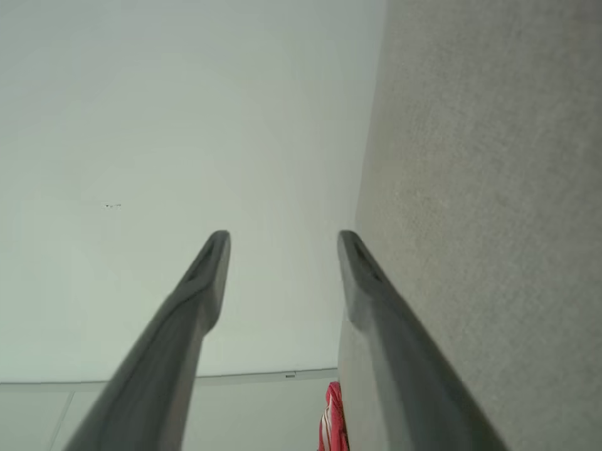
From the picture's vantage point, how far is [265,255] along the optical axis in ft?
2.49

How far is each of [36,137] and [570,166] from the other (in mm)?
751

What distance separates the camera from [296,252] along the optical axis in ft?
2.51

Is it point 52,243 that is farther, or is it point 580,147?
point 52,243

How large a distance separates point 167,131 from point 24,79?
0.821 ft

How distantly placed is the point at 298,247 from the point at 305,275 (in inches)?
3.51

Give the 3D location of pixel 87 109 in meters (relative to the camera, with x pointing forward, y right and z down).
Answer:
(0.531, -0.392, -0.215)

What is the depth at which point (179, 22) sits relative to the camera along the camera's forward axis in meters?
0.49

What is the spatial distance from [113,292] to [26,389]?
483 mm

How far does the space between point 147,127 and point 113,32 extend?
0.529ft

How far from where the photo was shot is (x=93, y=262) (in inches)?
27.18

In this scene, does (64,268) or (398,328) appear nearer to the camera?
(398,328)

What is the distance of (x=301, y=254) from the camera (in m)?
0.77

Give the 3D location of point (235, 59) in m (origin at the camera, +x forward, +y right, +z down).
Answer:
(0.529, -0.115, -0.292)

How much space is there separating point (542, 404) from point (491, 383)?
0.03 metres

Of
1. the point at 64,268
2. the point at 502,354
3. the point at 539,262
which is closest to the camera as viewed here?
the point at 539,262

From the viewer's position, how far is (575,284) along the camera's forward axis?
0.12 metres

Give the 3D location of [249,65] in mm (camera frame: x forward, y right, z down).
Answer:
(536, -92, -285)

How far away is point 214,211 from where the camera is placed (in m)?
0.68

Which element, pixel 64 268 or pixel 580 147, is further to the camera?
pixel 64 268

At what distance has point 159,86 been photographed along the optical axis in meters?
0.53

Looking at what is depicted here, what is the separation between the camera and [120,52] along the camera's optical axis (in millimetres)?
495

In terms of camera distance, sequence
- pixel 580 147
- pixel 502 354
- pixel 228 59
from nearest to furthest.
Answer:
pixel 580 147
pixel 502 354
pixel 228 59
